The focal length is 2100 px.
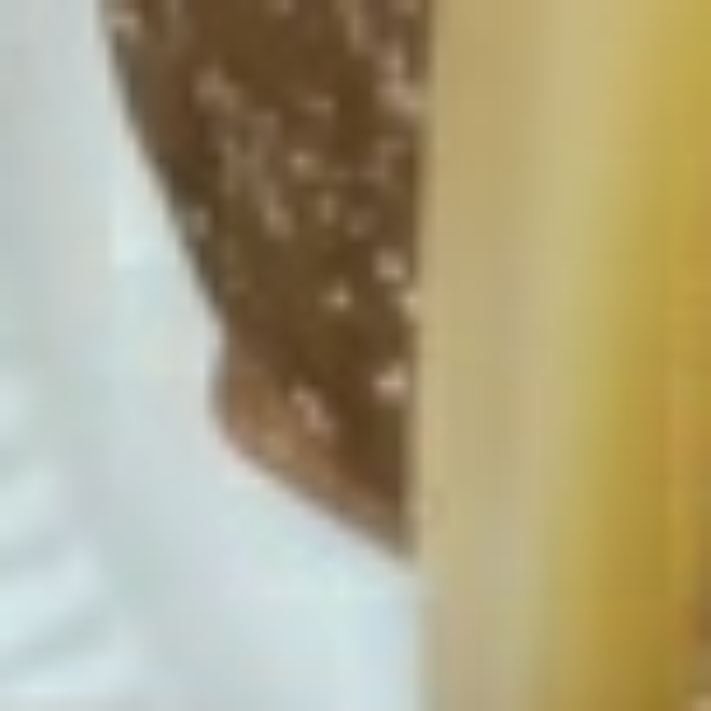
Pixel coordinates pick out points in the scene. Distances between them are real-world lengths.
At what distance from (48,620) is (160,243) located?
0.105ft

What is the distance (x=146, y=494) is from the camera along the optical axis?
6.66 inches

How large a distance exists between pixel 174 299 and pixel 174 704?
3.3cm

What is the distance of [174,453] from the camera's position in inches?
6.62

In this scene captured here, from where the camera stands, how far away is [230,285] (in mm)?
137

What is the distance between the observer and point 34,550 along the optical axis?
17.1cm

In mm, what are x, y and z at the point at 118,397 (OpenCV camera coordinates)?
(-19, 3, 169)

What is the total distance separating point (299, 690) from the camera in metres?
0.166

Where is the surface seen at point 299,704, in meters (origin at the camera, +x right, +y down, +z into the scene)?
(-0.005, 0.028, 0.166)

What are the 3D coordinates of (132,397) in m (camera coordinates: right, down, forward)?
(-0.018, 0.003, 0.169)

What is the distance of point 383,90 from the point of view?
0.128 meters

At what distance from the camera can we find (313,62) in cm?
13.0

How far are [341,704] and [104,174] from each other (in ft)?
0.146

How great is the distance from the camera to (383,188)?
0.130 m

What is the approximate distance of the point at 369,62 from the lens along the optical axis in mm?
128

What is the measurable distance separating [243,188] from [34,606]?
2.03 inches
